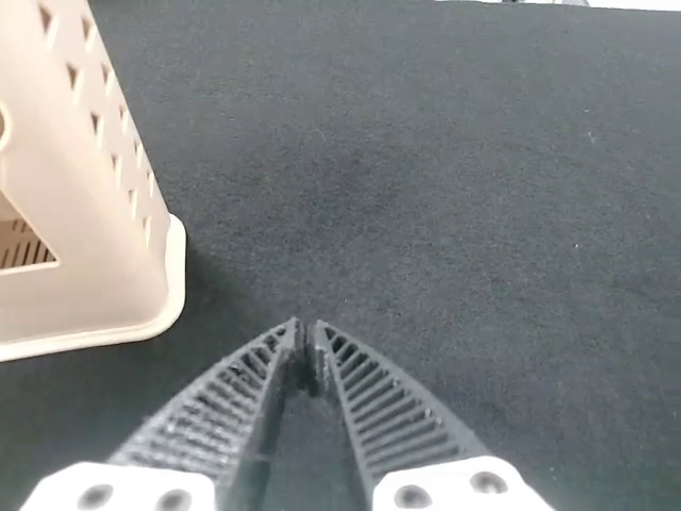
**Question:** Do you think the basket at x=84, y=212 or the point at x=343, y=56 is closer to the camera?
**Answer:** the basket at x=84, y=212

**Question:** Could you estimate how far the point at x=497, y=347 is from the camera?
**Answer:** around 20.1 centimetres

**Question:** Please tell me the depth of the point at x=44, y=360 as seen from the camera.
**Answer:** around 20.1 centimetres

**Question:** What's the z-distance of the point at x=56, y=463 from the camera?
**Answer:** around 17.7 centimetres

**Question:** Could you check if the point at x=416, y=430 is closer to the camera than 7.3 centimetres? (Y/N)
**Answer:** N

